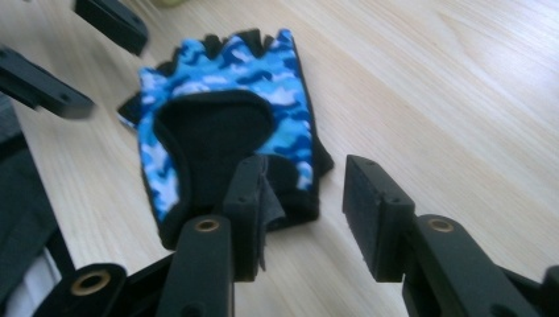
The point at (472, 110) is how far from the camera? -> Its depth is about 15.6 centimeters.
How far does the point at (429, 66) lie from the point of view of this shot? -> Depth: 17.1 centimeters.
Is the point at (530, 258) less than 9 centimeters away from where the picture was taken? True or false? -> False
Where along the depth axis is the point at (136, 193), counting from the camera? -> Roughly 15.3 centimeters from the viewpoint.
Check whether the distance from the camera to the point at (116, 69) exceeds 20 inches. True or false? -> False
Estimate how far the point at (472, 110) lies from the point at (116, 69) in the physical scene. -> Just about 22.4 centimeters.
